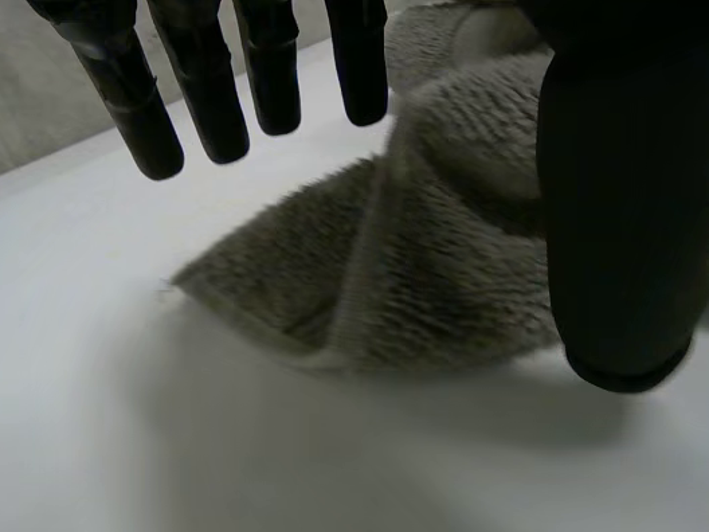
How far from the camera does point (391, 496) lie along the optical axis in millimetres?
196

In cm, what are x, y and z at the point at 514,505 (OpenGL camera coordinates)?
(5.7, -8.5, -18.5)

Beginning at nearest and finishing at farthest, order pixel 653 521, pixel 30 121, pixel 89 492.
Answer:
pixel 653 521, pixel 89 492, pixel 30 121

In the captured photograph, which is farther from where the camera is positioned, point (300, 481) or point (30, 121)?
point (30, 121)

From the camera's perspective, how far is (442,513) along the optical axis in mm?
188

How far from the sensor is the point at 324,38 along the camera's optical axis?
798mm

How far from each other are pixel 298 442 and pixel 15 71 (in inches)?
21.57

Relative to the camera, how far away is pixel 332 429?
8.80 inches

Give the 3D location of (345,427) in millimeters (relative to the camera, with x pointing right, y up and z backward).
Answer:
(-4, -69, -223)

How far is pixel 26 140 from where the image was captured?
0.575 metres

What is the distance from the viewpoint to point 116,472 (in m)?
0.225

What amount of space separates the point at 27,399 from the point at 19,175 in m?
0.366

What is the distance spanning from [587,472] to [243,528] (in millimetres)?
129

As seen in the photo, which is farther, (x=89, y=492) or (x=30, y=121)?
(x=30, y=121)

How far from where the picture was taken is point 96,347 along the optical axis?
29.1 cm

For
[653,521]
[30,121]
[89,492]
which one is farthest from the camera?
[30,121]

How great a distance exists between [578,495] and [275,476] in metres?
0.114

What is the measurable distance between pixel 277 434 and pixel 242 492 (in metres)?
0.028

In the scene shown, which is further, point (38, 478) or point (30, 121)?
point (30, 121)

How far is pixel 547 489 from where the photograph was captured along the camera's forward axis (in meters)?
0.188

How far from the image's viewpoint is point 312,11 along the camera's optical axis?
77.7 centimetres

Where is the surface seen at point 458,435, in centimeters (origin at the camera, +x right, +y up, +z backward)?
(4.2, -6.8, -21.1)

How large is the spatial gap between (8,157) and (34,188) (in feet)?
0.364
